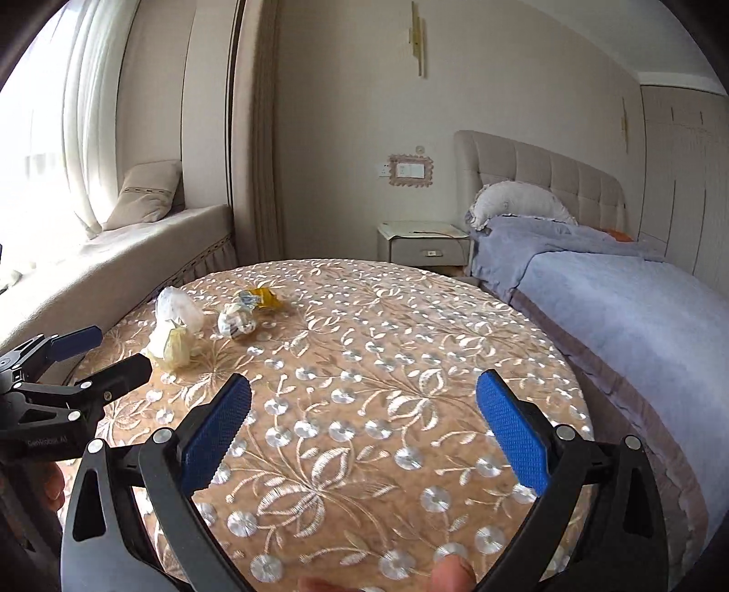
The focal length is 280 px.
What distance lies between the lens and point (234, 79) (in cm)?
85.9

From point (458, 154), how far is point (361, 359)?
5.176ft

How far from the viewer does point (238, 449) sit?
0.210 meters

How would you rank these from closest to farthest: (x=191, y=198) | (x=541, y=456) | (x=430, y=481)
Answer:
(x=541, y=456) → (x=430, y=481) → (x=191, y=198)

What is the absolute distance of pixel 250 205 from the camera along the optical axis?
1.056 metres

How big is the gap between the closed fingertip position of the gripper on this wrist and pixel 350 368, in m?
0.200

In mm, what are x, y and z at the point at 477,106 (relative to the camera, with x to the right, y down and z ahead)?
(725, -1236, 1378)

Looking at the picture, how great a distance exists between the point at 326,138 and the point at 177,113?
854 millimetres

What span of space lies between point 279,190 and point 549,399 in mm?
1567

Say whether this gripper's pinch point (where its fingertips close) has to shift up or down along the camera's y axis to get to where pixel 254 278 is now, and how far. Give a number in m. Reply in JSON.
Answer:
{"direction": "up", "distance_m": 0.081}

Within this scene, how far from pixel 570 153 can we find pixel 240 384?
98.18 inches

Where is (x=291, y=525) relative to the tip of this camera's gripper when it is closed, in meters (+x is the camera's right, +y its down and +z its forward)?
(-0.055, 0.131, 0.022)

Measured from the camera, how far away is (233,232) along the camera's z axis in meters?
1.141

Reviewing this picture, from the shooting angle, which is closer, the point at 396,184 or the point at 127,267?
the point at 127,267

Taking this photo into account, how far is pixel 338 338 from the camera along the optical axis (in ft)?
1.251

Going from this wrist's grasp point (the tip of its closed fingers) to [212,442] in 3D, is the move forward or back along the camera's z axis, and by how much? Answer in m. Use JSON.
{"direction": "back", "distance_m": 0.058}

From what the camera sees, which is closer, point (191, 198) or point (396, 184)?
point (191, 198)

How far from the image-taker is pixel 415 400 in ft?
0.910

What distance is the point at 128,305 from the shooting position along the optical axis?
1.451 feet

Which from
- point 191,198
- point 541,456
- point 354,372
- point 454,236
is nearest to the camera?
point 541,456

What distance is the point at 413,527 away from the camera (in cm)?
15.2

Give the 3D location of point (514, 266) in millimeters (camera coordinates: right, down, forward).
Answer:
(643, -142, 1077)

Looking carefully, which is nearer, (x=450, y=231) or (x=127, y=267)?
(x=127, y=267)

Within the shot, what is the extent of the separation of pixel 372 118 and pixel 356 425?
1.628 m

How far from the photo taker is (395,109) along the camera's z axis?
1.368 metres

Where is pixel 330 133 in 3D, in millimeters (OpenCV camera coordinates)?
(-195, -943, 1390)

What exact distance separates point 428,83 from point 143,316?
1.806 m
